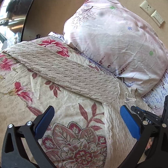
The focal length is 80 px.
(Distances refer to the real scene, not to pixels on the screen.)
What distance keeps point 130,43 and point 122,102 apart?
8.56 inches

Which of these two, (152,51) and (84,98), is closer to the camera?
(84,98)

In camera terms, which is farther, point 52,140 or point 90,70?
point 90,70

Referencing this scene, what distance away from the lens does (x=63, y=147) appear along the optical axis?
0.309ft

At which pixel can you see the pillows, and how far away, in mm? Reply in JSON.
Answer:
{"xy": [114, 42], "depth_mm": 239}

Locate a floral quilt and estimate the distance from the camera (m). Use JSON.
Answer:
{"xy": [23, 98], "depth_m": 0.110}

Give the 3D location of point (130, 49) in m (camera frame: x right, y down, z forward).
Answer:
(0.168, -0.128, 0.237)

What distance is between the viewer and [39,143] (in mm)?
80

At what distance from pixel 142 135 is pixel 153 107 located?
1.879ft

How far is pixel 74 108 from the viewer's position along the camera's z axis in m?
0.16

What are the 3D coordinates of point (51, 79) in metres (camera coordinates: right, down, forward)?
(-0.075, -0.010, 0.169)

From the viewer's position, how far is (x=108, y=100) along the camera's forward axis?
21.5cm

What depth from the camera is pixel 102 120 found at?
0.559ft

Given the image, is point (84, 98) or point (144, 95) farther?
point (144, 95)

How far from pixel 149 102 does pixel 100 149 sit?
0.47 metres

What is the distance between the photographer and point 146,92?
0.33 meters

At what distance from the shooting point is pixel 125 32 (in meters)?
0.21

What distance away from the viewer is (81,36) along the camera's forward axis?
256 millimetres

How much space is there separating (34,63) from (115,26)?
0.945 ft
